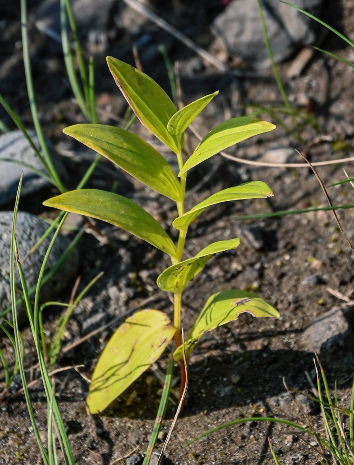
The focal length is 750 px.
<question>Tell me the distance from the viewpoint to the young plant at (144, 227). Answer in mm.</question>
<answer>359</answer>
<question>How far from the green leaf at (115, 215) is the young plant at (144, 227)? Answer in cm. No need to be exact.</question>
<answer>2</answer>
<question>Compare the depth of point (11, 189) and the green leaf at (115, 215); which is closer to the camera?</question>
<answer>green leaf at (115, 215)</answer>
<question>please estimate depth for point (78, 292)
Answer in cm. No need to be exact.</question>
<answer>46</answer>
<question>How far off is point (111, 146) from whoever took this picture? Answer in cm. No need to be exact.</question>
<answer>35</answer>
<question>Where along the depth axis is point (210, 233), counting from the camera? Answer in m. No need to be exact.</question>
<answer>0.50</answer>
